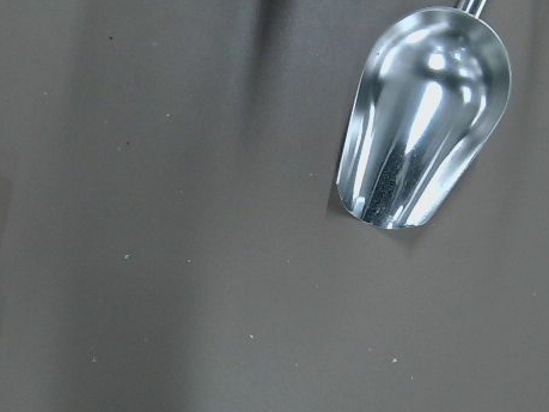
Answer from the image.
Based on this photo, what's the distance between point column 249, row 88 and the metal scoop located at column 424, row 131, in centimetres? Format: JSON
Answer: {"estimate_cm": 12.7}
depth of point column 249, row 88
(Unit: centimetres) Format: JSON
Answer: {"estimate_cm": 40.3}
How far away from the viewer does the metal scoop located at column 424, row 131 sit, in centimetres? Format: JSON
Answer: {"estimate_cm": 38.1}
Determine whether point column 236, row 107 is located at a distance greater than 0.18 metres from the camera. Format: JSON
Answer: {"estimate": true}
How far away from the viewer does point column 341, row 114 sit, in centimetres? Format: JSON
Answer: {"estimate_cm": 40.5}
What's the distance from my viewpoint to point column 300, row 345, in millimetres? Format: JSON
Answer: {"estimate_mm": 386}
